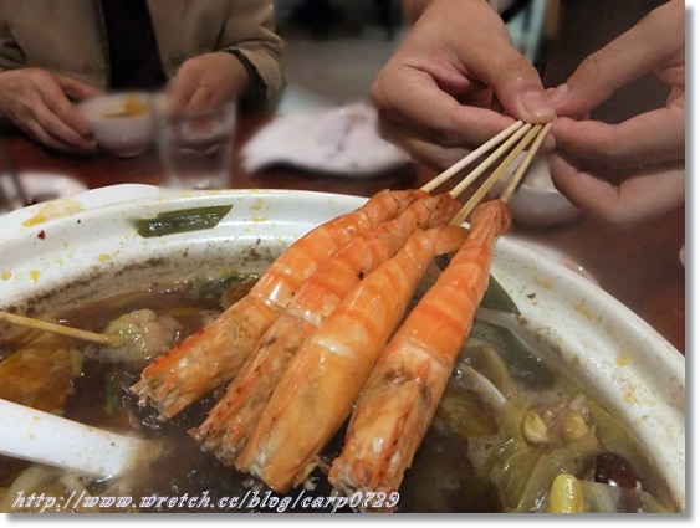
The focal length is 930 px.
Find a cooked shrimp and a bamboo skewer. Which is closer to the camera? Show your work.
Cooked shrimp: at (418, 367), depth ~ 36.7 cm
Bamboo skewer: at (501, 169), depth ~ 41.1 cm
Depths: 36.7 < 41.1
Closer: cooked shrimp
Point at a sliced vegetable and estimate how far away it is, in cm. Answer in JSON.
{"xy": [182, 220], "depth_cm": 47.3}
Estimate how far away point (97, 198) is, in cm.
46.3
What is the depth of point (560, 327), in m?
0.431
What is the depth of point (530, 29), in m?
0.374
